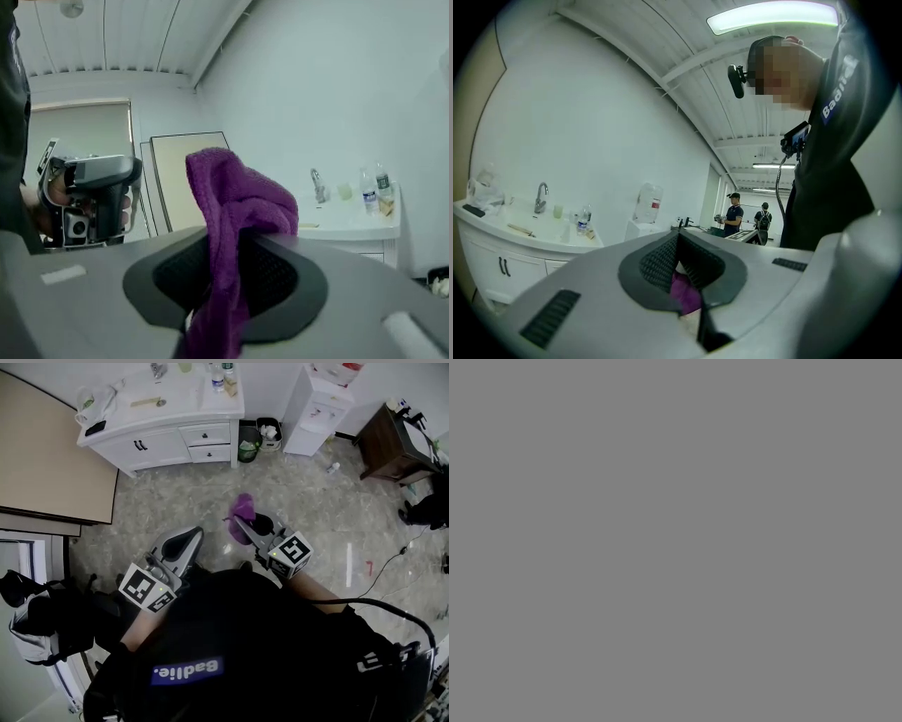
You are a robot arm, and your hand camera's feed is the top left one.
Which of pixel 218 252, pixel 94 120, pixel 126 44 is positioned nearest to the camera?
pixel 218 252

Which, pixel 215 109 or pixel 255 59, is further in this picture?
pixel 215 109

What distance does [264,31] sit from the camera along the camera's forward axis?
1.024 metres

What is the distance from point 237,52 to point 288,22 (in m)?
0.693

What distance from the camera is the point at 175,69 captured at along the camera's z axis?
188.5 centimetres

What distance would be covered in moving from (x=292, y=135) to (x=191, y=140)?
43.63 inches

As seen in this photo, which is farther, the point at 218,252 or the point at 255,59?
the point at 255,59

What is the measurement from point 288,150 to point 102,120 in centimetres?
230.7

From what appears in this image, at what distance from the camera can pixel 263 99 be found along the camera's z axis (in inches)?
50.63

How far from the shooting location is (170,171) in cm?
150.6

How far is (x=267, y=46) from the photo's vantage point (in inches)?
41.73

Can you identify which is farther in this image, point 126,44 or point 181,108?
point 181,108

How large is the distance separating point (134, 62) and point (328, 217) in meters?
2.680

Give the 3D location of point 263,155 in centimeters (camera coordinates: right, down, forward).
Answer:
(37.9, -23.4, 146.1)

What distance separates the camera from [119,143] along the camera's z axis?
174.3 cm

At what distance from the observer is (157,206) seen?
162.1 centimetres

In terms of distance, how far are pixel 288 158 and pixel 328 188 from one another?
408mm

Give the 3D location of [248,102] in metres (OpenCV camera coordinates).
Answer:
(0.250, -0.796, 1.441)

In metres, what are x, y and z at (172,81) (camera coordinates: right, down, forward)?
(-0.817, -1.467, 1.976)

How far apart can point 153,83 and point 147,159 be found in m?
1.182

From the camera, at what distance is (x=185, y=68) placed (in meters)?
1.926

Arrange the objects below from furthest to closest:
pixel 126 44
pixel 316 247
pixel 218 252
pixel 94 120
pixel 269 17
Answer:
pixel 94 120, pixel 126 44, pixel 269 17, pixel 218 252, pixel 316 247

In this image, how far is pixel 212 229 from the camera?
93mm
